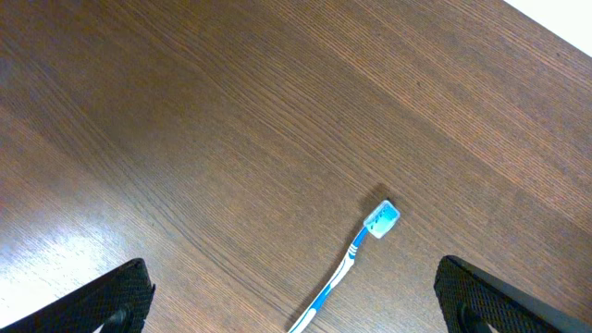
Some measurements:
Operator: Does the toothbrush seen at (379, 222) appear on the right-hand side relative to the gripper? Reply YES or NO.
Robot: YES
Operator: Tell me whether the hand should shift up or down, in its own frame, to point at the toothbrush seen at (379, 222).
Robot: Down
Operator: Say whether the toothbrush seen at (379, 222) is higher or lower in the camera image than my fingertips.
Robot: Higher
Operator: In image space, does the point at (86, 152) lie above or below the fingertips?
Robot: Above
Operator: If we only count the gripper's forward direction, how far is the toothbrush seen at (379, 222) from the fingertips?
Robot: Approximately 7.4 inches
